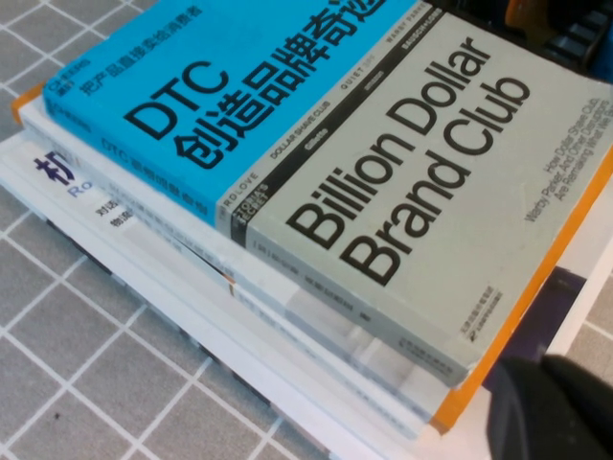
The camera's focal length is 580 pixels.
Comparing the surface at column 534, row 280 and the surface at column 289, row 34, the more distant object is the surface at column 289, row 34.
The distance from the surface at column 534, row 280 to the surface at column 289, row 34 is 17.5 centimeters.
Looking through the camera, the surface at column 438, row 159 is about 26.7 centimeters away.
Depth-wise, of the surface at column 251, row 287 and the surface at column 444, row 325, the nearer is the surface at column 444, row 325.
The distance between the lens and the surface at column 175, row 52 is 29.5 centimeters.
